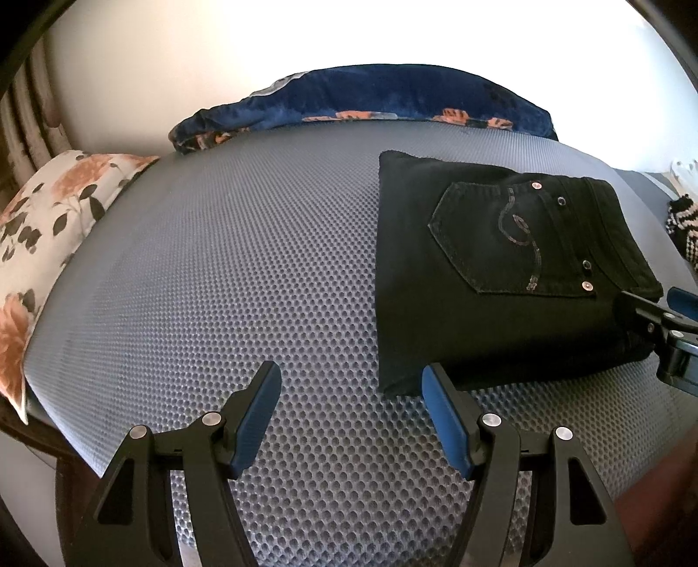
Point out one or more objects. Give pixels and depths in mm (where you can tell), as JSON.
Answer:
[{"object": "mat", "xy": [218, 271], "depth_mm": 216}, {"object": "floral pillow", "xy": [48, 244]}]

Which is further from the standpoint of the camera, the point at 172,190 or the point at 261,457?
the point at 172,190

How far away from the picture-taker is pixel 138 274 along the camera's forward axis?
0.761ft

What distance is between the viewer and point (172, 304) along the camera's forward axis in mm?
199

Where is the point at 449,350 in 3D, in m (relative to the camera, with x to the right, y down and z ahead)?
(0.053, 0.030, 0.134)

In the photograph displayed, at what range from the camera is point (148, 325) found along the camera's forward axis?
188 mm

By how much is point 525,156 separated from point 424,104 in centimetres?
19.6

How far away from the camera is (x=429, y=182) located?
0.208 meters

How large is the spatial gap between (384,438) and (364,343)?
0.060 m

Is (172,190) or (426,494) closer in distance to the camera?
(426,494)

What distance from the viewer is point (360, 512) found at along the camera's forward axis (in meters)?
0.102

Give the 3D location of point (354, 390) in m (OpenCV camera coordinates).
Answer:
(0.003, 0.054, 0.146)

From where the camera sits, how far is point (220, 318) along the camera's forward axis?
0.186 m

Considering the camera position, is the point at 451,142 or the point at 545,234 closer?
the point at 545,234

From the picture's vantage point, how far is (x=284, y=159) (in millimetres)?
336

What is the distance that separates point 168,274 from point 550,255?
1.088 feet

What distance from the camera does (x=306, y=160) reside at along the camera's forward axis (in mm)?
327
